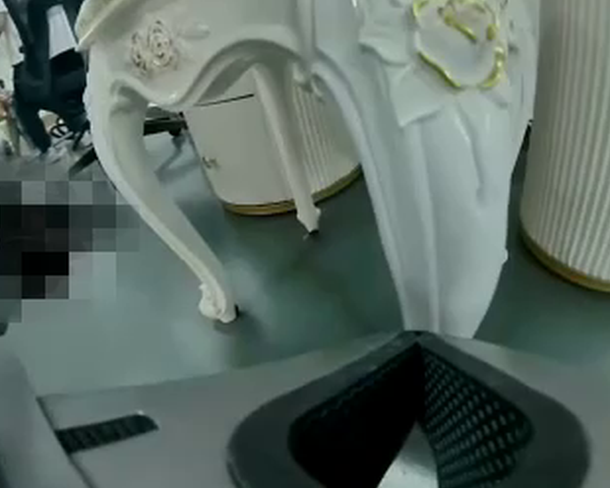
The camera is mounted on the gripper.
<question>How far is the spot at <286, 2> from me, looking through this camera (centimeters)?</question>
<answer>Around 8.7 centimeters.</answer>
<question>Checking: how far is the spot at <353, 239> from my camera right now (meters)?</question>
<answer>Around 0.497 meters.</answer>
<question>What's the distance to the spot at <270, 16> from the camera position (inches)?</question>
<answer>Around 3.7 inches.</answer>
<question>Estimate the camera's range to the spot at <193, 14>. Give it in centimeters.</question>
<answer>Around 11.7 centimeters.</answer>
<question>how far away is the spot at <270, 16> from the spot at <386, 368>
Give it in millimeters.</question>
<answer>Around 130 millimeters.</answer>
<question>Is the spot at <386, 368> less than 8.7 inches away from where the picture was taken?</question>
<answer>Yes.</answer>
